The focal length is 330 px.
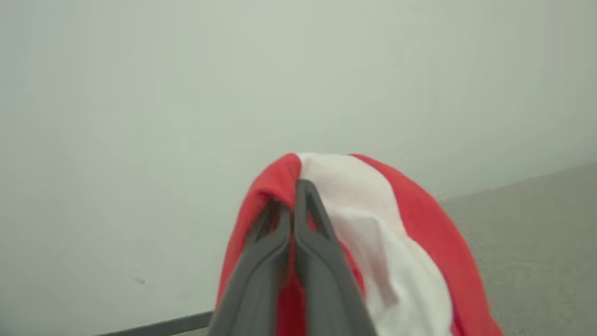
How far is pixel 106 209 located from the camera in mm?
742

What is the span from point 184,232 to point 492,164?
730 millimetres

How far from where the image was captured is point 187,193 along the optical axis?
74.6 centimetres

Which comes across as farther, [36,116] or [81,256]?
[81,256]

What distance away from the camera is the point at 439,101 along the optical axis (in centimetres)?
72.5

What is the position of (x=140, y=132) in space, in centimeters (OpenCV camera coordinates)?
(-33.6, -7.6, 69.3)

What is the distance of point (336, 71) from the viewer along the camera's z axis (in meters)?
0.684

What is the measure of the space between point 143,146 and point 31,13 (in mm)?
324

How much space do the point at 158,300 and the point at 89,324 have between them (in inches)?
8.24

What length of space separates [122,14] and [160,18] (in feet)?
0.233

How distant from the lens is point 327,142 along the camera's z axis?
0.735m

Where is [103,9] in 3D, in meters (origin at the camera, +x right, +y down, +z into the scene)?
(-0.368, -0.301, 0.610)

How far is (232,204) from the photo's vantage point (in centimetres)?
76.1

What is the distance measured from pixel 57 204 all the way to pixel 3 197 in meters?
0.127

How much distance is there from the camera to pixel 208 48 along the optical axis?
648mm

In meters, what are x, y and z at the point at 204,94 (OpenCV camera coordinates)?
(-0.191, -0.152, 0.677)

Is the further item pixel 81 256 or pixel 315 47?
pixel 81 256

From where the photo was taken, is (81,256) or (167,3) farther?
(81,256)

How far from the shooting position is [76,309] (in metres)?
0.817

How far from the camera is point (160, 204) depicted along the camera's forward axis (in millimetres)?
749

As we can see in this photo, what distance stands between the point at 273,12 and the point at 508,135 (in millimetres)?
571
